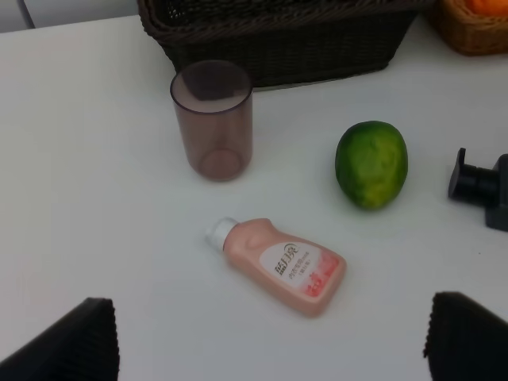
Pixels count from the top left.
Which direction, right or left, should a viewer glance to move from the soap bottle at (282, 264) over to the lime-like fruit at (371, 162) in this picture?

Right.

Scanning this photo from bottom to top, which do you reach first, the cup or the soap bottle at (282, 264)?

The soap bottle.

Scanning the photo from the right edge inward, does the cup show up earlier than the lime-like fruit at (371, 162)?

No.

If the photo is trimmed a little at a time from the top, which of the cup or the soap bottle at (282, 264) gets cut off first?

The cup.

